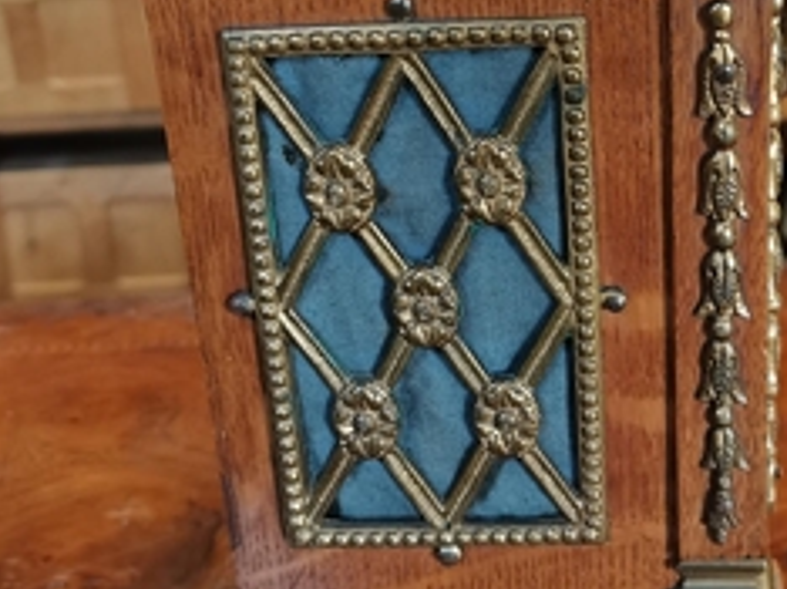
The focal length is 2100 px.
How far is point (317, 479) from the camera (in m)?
0.577
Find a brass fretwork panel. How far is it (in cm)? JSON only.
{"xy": [425, 281], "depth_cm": 55.1}
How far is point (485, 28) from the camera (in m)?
0.527
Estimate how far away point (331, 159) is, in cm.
53.9
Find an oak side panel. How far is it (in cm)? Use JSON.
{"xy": [623, 196], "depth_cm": 54.2}
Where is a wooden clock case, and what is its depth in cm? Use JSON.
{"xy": [620, 79], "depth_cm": 53.2}
